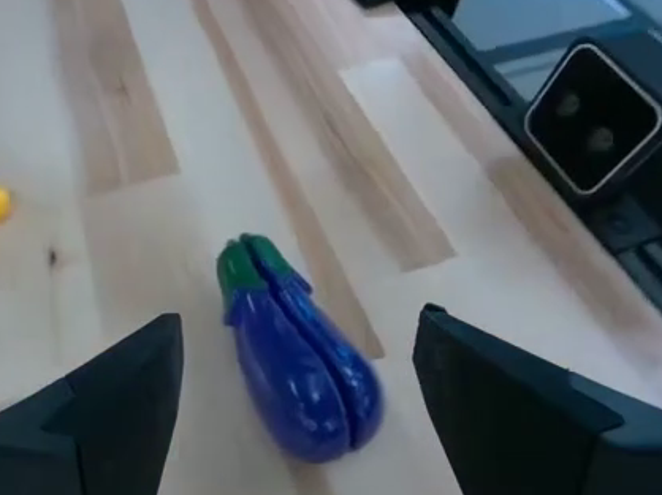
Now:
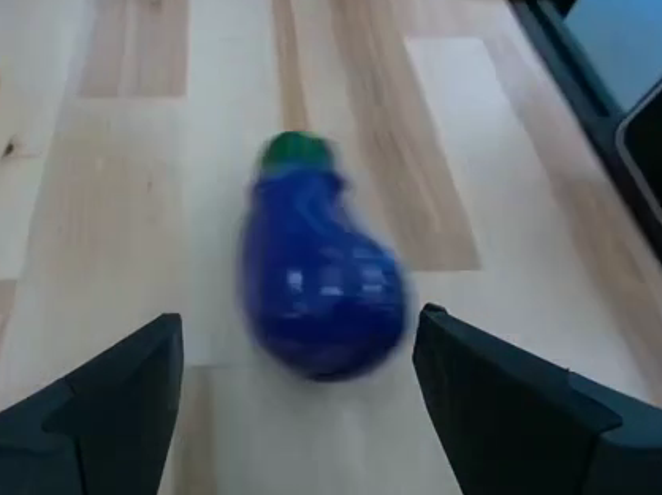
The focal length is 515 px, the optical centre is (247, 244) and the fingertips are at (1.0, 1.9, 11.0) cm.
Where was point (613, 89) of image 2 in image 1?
[510, 80]
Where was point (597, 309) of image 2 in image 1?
[545, 265]
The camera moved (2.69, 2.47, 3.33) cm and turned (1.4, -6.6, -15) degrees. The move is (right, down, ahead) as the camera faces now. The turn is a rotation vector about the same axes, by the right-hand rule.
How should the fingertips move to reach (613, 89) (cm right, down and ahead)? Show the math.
Same point in image 1: (510, 80)
Lens distortion: small
With the camera's turn undone = (510, 80) rotated by (-1.4, 6.6, 15) degrees = (623, 168)
Parallax in y = 168 - 89 = 79 px
Pixels from centre = 168 - 244 = -76 px
Depth = (focal length * move down - pixels from centre * move ahead) / parallax = (515 * 2.47 - (-76) * 3.33) / 79 = (1272.05 - (-253.08)) / 79 = 1525.13 / 79 = 19.3 cm
Right of the camera: about 13.9 cm
Down from the camera: about -5.9 cm
Offset = (right, down, depth) - fingertips = (13.9, -5.9, 19.3) - (1.0, 1.9, 11.0) = (12.9, -7.8, 8.3) cm
Between the fingers? no
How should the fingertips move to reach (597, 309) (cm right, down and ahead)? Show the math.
Same point in image 1: (545, 265)
Lens distortion: small
With the camera's turn undone = (545, 265) rotated by (-1.4, 6.6, 15) degrees = (612, 370)
Parallax in y = 370 - 309 = 61 px
Pixels from centre = 370 - 244 = 126 px
Depth = (focal length * move down - pixels from centre * move ahead) / parallax = (515 * 2.47 - 126 * 3.33) / 61 = (1272.05 - 419.58) / 61 = 852.47 / 61 = 14.0 cm
Right of the camera: about 9.7 cm
Down from the camera: about 1.8 cm
Offset = (right, down, depth) - fingertips = (9.7, 1.8, 14.0) - (1.0, 1.9, 11.0) = (8.7, -0.1, 3.0) cm
Between the fingers? no
